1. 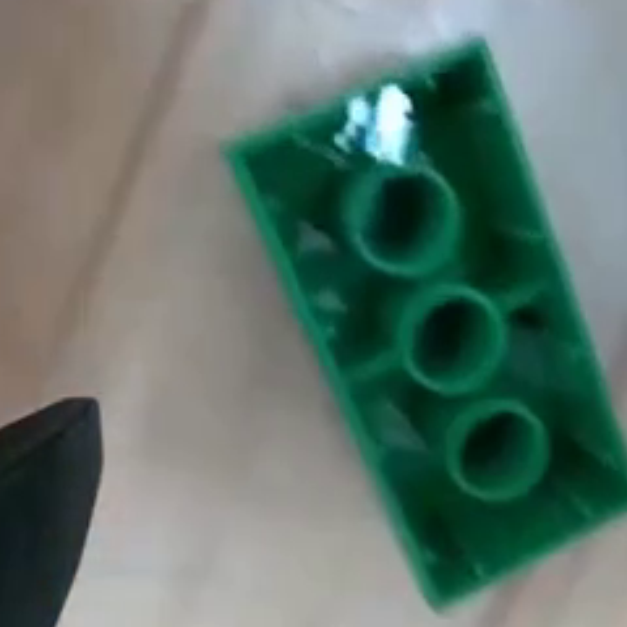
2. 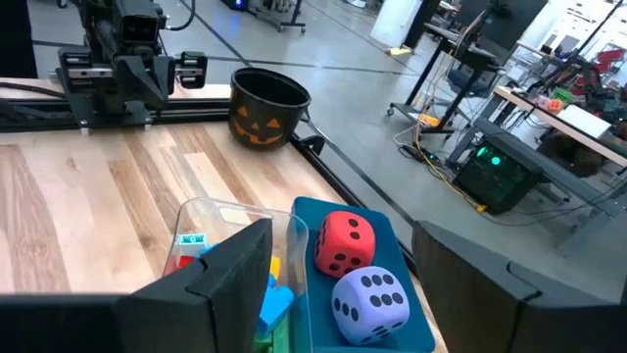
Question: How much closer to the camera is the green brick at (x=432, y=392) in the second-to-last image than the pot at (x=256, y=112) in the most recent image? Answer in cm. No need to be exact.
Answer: 54 centimeters

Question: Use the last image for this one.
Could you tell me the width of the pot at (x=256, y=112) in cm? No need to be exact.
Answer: Around 15 centimeters

